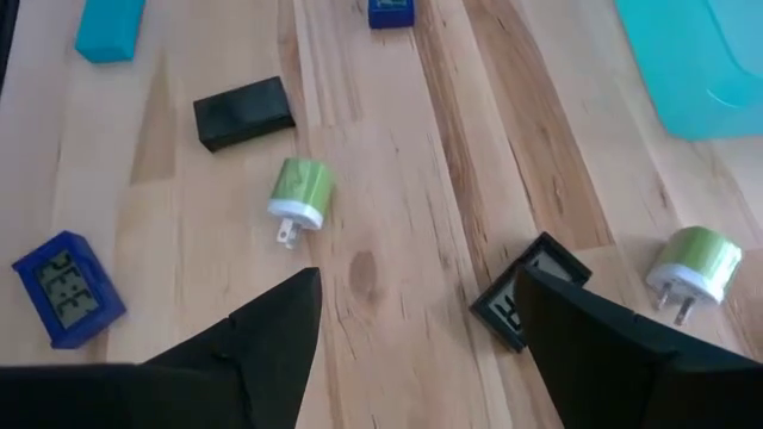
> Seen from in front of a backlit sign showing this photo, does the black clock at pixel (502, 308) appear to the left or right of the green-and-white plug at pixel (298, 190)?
right
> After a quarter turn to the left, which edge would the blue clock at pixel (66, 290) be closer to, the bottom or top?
bottom
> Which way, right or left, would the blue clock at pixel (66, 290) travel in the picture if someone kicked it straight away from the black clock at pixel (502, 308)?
left
